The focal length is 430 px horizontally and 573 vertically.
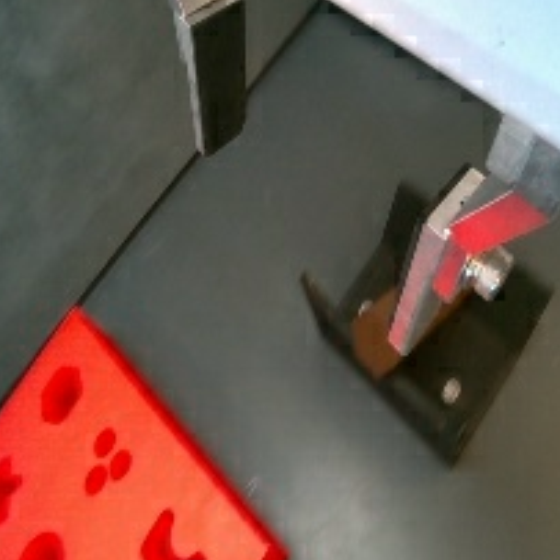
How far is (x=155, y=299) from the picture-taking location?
0.408 meters

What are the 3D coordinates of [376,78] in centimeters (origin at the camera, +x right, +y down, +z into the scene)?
(9.5, -14.8, 43.0)

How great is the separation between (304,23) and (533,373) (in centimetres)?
35.8

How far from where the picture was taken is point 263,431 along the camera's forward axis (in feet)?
1.090

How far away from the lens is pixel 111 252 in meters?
0.433

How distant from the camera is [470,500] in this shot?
27.6 cm

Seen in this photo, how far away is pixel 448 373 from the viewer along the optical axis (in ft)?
0.991

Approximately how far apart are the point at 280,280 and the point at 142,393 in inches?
5.28

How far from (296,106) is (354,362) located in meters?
0.225

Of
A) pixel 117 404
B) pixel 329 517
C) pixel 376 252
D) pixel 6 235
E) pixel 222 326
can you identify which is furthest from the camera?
pixel 6 235

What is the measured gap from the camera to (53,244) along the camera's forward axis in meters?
0.415

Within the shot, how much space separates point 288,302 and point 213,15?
25.6cm

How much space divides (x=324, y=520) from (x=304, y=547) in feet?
0.064

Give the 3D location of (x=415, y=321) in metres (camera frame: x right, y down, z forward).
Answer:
(0.037, 0.009, 0.118)

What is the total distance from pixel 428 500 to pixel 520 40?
263mm

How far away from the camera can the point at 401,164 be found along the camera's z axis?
0.386 m

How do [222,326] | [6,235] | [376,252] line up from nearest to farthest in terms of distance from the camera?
[376,252] → [222,326] → [6,235]

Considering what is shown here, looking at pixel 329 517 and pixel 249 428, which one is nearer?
pixel 329 517

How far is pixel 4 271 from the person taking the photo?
402 millimetres

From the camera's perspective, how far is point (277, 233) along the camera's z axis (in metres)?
0.396

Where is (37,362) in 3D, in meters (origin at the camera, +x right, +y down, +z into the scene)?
(-0.202, 0.052, 0.354)

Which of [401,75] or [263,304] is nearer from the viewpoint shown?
[263,304]
